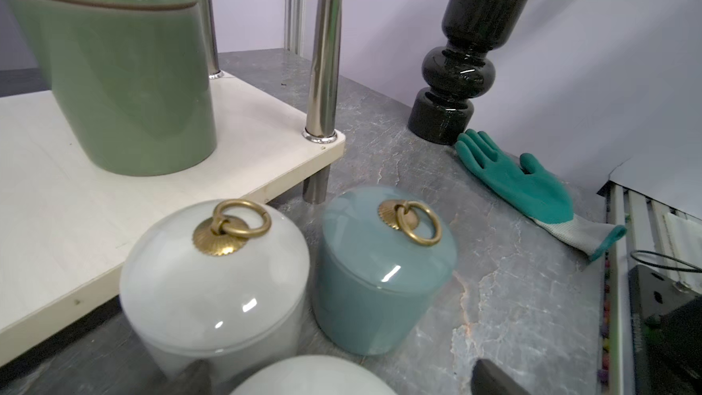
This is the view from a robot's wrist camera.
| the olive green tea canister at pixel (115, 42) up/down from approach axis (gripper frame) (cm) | up: 10.2 |
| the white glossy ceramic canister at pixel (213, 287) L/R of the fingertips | left |
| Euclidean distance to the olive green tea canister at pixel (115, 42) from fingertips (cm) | 16.3 |
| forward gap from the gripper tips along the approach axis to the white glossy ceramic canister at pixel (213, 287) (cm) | 1.2 |
